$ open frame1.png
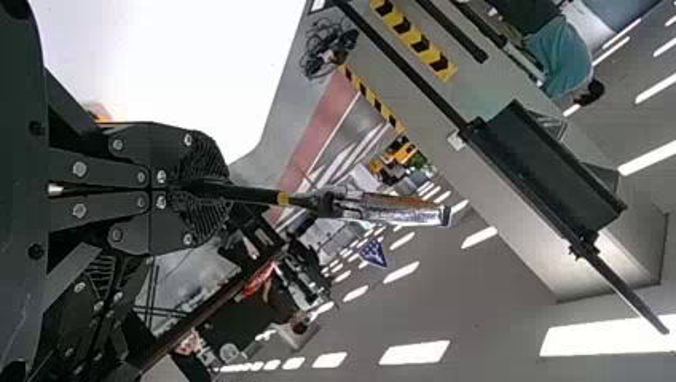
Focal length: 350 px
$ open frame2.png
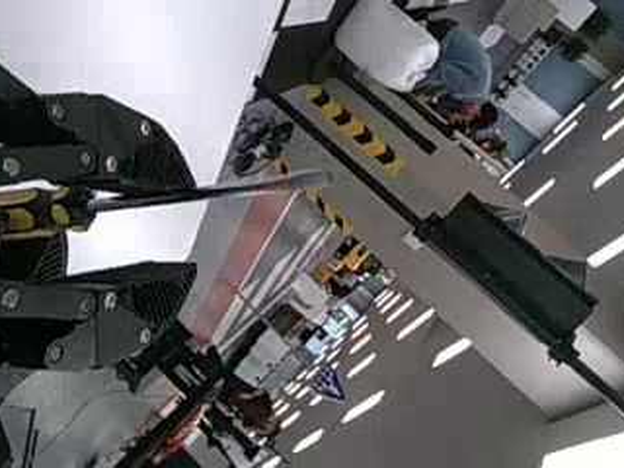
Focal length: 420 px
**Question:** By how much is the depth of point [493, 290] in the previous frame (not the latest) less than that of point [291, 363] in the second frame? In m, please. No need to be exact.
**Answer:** 6.0 meters

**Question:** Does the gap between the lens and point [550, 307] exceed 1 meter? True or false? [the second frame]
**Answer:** true

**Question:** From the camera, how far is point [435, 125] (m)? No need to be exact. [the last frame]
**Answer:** 2.8 meters

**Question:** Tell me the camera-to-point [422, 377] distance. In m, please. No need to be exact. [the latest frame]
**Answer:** 5.5 meters

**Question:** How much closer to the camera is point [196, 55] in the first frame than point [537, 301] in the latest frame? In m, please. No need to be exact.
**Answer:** 1.3 meters

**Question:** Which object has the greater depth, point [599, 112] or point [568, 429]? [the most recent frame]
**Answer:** point [599, 112]

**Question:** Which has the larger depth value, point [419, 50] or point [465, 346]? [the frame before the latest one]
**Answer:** point [465, 346]

